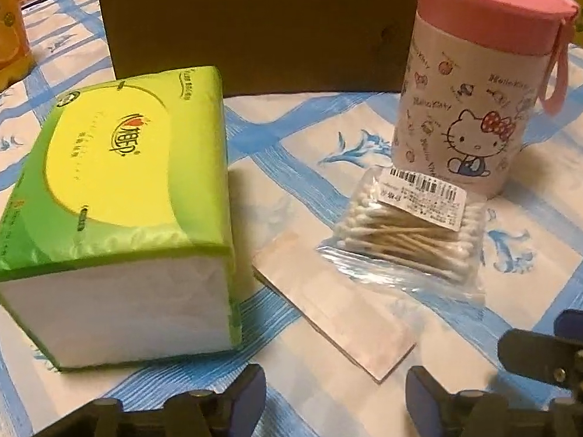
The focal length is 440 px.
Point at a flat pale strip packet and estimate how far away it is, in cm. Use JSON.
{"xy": [337, 307], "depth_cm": 21.1}
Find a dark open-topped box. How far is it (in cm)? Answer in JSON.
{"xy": [255, 28], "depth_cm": 28.9}
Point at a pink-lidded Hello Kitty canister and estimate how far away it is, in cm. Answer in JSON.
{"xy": [471, 86], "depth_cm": 21.4}
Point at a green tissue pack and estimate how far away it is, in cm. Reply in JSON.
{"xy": [115, 214], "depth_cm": 13.8}
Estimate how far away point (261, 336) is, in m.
0.20
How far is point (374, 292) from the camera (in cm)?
22.5
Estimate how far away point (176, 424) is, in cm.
8.4
